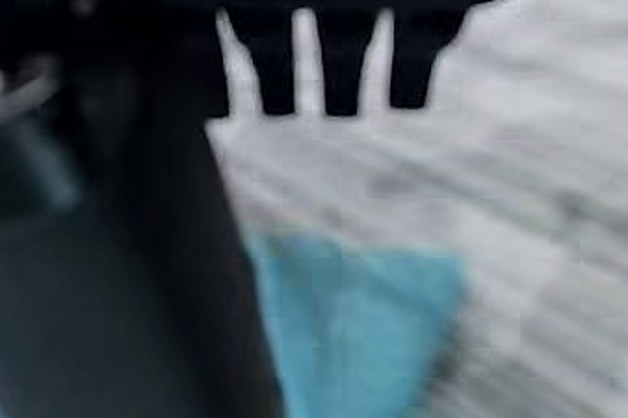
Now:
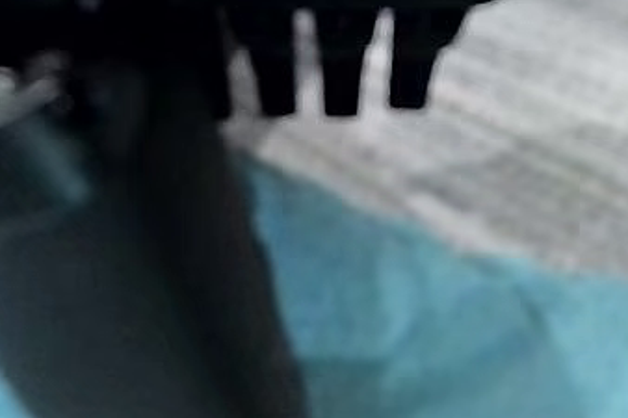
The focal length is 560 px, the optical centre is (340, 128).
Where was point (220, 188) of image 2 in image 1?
on the gripper
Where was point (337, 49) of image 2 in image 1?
on the gripper
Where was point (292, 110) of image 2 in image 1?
on the gripper
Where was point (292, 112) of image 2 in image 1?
on the gripper
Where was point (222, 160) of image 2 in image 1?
on the gripper
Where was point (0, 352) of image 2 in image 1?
on the gripper
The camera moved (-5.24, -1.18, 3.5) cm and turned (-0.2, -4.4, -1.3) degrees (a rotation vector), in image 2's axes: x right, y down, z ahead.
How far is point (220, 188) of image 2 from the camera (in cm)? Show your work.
Same point in image 1: it moves with the camera, so can't triangulate
Depth: about 7.1 cm
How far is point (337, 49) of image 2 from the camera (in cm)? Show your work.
Same point in image 1: it moves with the camera, so can't triangulate
Depth: about 10.2 cm
